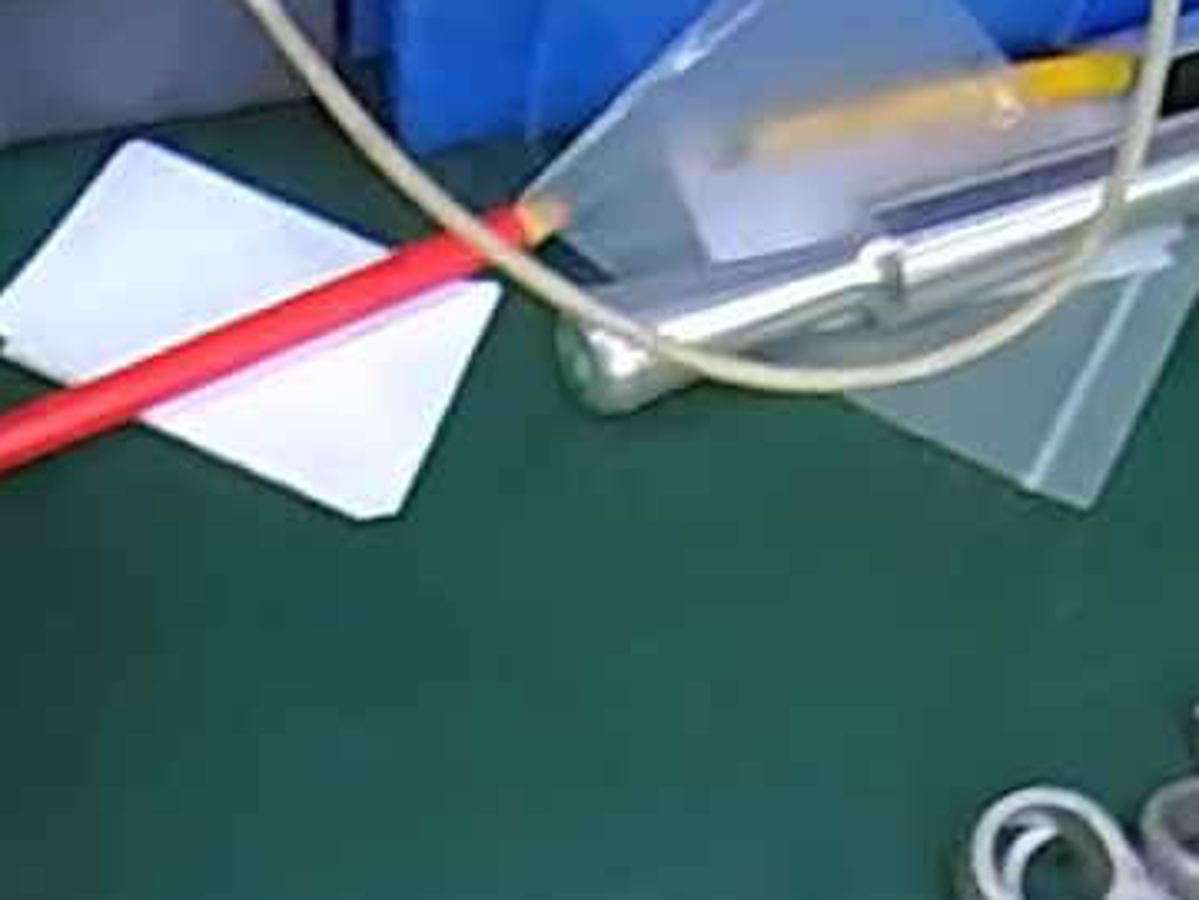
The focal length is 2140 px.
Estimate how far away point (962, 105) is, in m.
0.412
